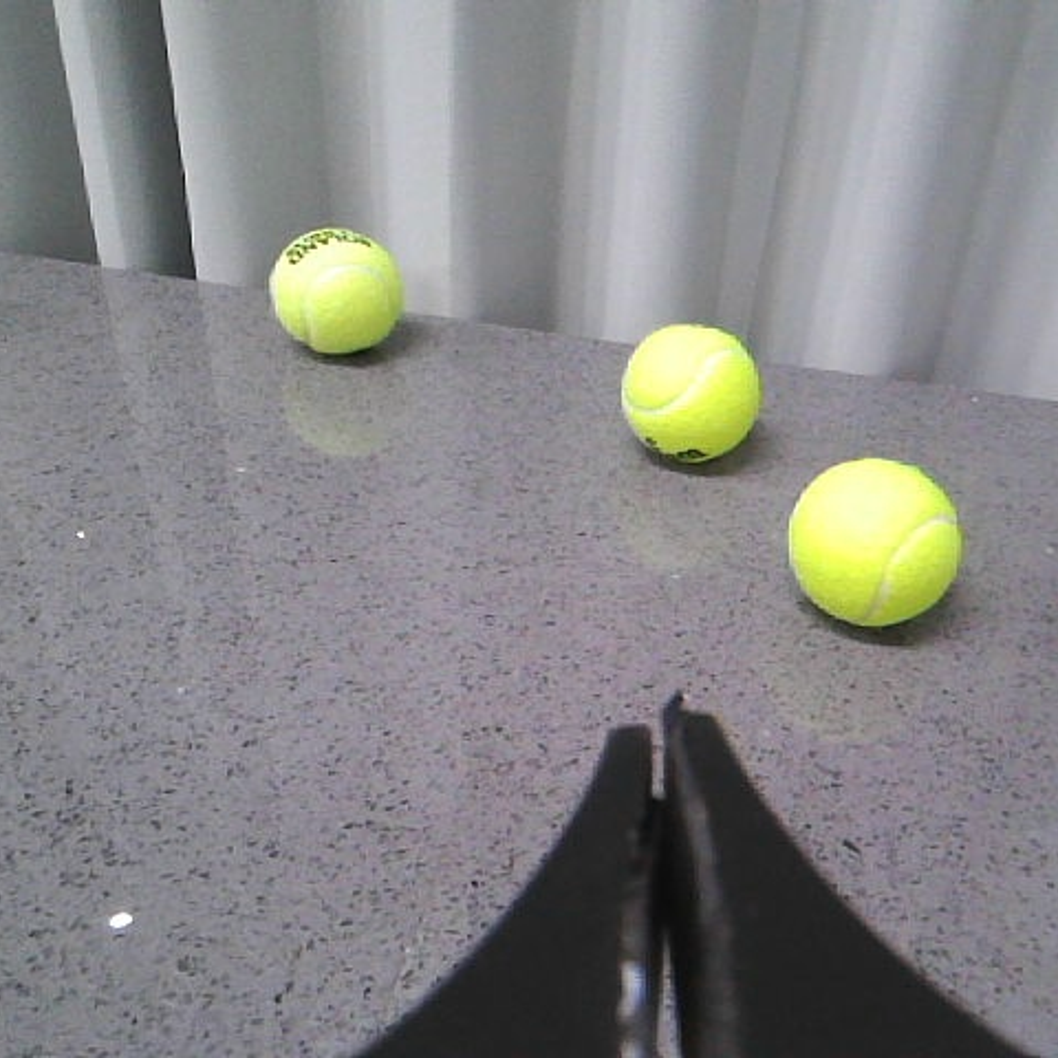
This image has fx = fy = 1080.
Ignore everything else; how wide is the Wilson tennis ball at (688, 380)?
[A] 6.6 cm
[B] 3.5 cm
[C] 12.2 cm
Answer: A
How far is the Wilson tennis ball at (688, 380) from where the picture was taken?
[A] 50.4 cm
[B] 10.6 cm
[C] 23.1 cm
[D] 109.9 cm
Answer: A
